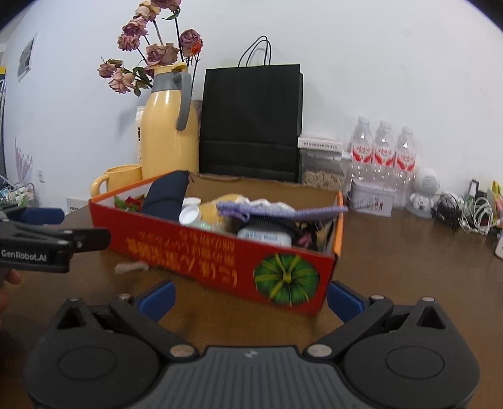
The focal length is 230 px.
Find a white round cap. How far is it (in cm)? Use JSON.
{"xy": [189, 213], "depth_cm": 29.1}
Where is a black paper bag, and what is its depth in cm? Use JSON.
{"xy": [252, 107], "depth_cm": 51.1}
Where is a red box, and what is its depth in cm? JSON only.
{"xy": [292, 278], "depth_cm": 19.7}
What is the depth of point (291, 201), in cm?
40.5
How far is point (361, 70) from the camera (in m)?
0.48
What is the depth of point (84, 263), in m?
0.26
